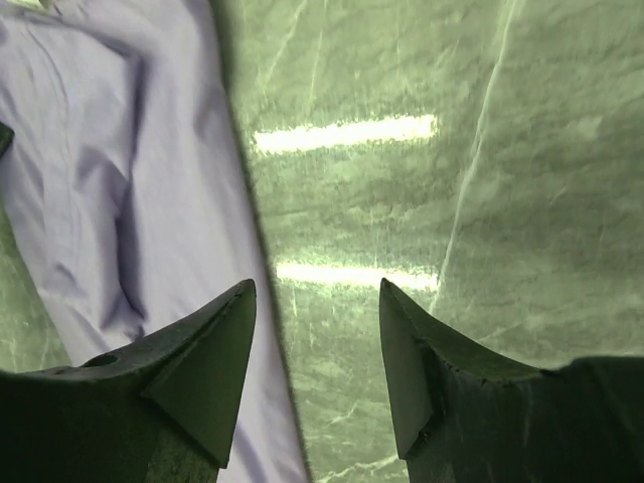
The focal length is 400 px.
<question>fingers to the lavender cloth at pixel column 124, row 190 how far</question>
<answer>171 mm.</answer>
